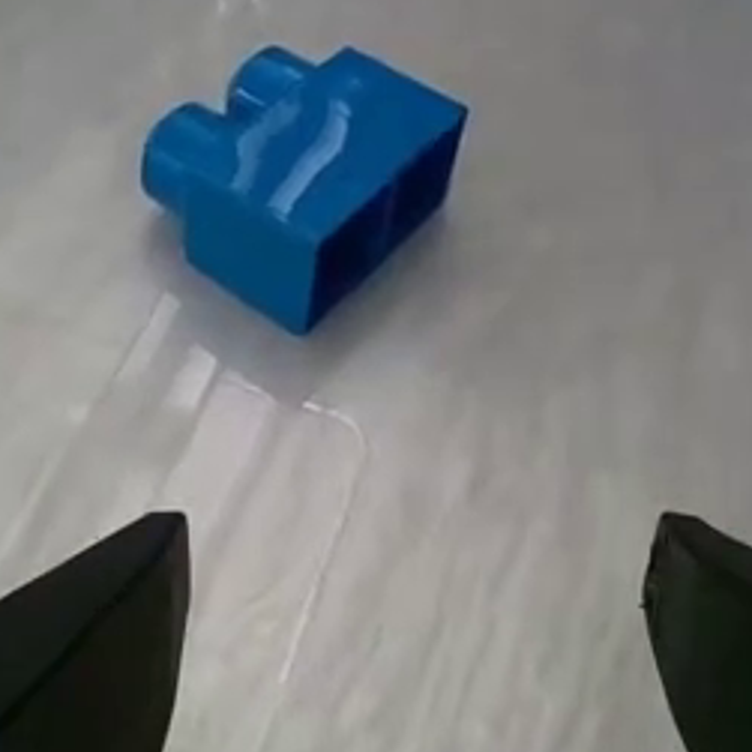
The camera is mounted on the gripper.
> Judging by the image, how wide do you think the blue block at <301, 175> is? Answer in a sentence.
It's about 6.7 cm across.
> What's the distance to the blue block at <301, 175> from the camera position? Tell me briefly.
Around 21.3 cm.
